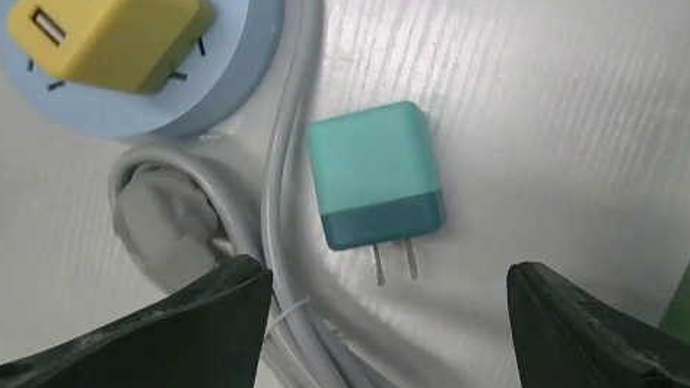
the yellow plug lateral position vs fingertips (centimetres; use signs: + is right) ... -7.5
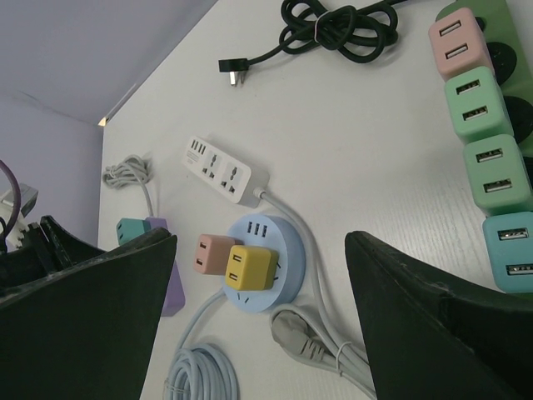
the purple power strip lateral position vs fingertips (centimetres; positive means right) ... -12.4
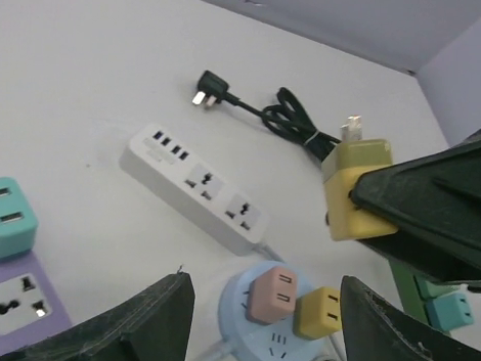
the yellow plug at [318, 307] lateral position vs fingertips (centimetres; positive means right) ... +4.1
